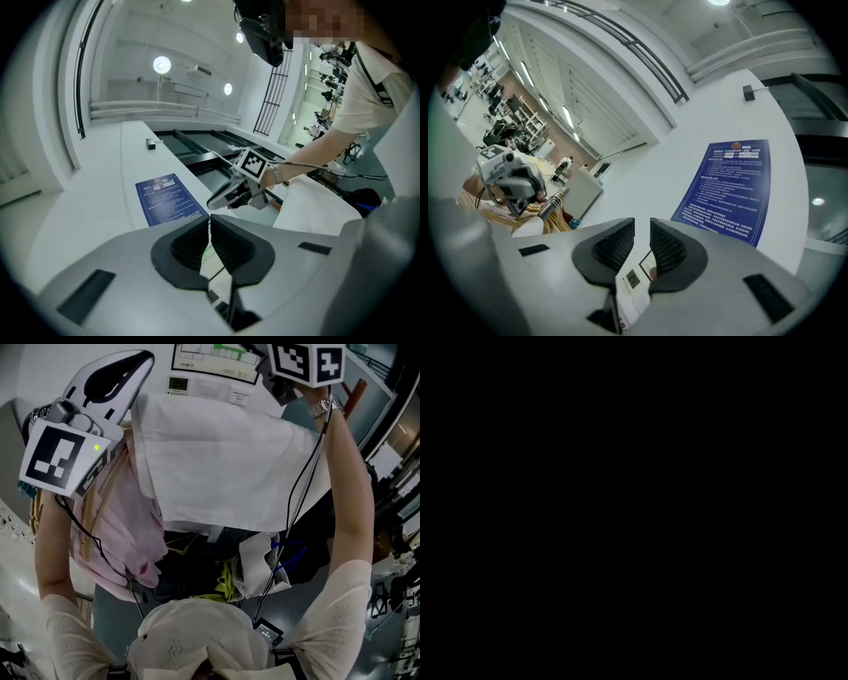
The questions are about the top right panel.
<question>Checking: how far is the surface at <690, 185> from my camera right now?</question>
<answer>Close to 41.8 cm.</answer>
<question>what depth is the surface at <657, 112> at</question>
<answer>106.3 cm, roughly.</answer>
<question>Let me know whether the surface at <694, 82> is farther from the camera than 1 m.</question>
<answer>yes</answer>
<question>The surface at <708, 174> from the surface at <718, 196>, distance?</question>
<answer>That's roughly 11.8 cm.</answer>
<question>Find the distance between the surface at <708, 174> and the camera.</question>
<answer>I'd estimate 38.0 cm.</answer>
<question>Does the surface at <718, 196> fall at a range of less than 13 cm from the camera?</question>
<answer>no</answer>
